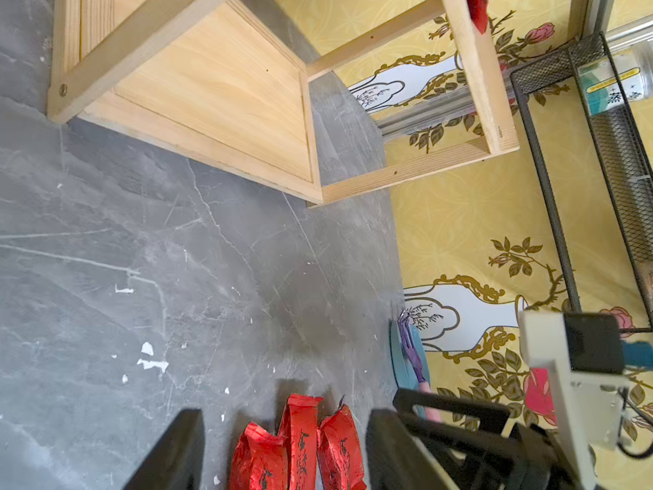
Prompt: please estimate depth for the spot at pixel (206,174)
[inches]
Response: 11.8

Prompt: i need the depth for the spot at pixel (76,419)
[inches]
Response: 7.1

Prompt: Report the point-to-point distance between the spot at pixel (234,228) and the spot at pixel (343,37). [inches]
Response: 17.9

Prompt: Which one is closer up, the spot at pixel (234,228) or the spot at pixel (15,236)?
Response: spot at pixel (15,236)

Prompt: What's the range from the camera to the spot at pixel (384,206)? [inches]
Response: 29.5

